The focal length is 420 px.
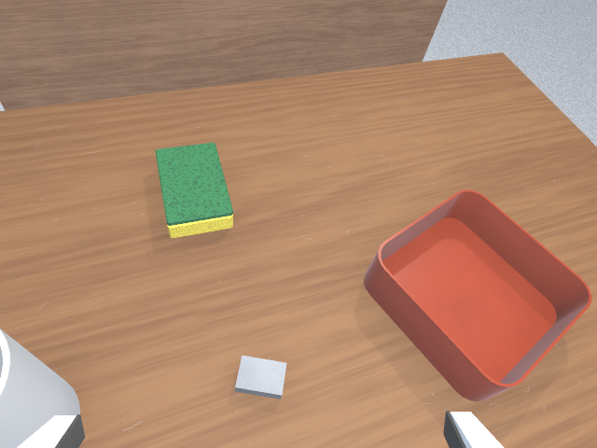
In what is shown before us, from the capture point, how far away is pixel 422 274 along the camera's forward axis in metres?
0.38

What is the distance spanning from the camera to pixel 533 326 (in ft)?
1.20

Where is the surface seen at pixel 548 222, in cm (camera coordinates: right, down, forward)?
(26.5, -0.1, 44.1)

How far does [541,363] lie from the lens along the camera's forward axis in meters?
0.35

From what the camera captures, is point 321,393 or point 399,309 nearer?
point 321,393

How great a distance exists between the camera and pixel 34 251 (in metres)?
0.35

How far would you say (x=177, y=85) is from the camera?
0.68m

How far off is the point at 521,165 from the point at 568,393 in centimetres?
25.7

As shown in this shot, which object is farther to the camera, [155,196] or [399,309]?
[155,196]

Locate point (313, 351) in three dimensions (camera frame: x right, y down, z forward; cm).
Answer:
(1.2, 10.1, 33.1)

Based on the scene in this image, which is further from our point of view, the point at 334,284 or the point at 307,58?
the point at 307,58

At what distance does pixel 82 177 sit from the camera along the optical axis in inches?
15.65

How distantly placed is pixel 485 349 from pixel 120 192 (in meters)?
0.35

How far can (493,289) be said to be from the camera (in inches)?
15.01

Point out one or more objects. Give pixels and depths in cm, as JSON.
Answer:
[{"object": "sponge", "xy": [193, 189], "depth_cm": 37.3}, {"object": "tray", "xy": [476, 294], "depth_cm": 37.6}, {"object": "block", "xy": [260, 377], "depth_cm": 30.2}]

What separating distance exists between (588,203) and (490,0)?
2490mm

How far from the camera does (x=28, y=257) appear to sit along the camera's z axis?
34.5cm

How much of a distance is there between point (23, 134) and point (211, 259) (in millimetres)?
238
